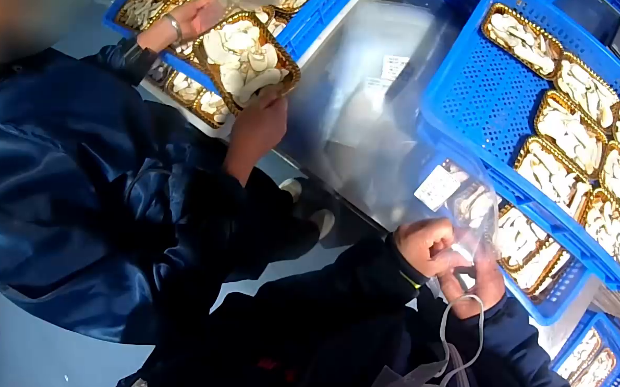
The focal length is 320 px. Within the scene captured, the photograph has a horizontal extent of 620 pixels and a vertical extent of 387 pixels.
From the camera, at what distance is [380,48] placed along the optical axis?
2.152ft

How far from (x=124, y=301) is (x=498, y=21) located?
79.6 cm

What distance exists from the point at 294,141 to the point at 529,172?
0.52 meters

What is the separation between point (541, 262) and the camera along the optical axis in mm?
517

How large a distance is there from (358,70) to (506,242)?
47.6cm

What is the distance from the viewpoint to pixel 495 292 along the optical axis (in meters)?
0.33

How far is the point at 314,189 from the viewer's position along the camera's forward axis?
1.52 meters

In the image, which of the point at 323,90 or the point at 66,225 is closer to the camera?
the point at 66,225

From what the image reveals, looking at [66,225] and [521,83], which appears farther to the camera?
[521,83]

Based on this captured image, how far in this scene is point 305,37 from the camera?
1.945 ft

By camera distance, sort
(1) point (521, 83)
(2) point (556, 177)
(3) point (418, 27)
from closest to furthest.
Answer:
1. (2) point (556, 177)
2. (1) point (521, 83)
3. (3) point (418, 27)

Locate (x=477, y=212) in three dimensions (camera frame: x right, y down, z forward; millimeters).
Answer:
(323, 35, 559)

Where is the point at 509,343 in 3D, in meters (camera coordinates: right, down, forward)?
(0.245, 0.183, 0.306)

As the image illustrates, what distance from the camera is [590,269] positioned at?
1.429ft

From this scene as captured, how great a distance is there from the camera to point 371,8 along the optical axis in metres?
0.71

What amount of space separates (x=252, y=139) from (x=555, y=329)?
0.76m

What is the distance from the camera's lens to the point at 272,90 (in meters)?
0.46

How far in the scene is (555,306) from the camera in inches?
18.74

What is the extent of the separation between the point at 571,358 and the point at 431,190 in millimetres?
803

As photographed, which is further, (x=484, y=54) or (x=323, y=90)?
(x=323, y=90)

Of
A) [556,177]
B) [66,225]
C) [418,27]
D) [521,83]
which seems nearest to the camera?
[66,225]

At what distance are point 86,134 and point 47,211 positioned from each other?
0.09 metres

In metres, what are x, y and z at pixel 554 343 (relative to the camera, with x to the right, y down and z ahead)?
(0.589, 0.358, 0.540)
